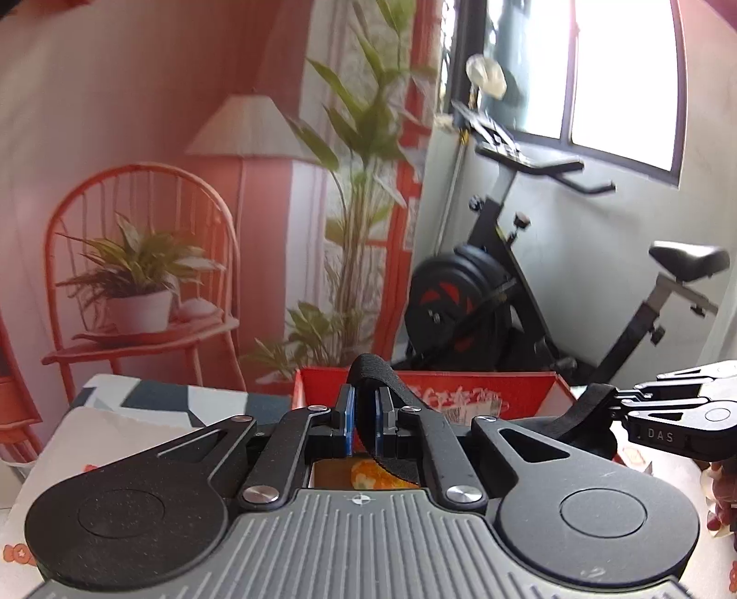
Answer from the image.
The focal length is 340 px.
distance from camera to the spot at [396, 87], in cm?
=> 70.7
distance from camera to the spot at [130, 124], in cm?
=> 43.2
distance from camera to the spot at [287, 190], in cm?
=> 68.1
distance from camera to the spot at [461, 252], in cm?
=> 113.8
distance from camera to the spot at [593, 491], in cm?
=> 5.2
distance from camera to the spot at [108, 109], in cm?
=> 39.1
